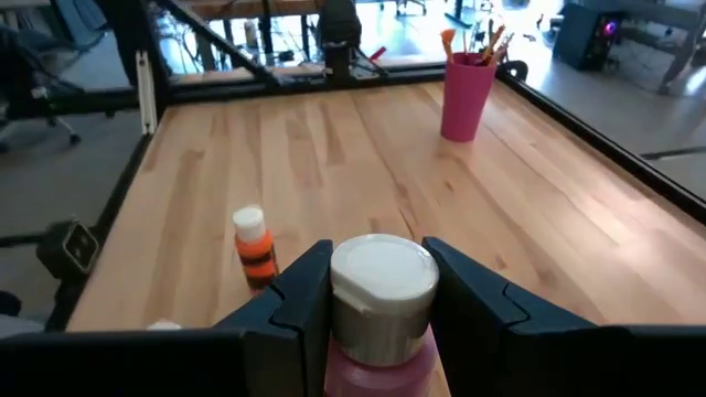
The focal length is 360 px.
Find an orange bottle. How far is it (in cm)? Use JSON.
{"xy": [254, 236], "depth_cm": 31.7}
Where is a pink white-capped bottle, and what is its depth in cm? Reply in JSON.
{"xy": [383, 266], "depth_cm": 8.7}
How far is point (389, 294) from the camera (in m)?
0.079
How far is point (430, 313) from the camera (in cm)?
8.7
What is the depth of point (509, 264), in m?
0.397
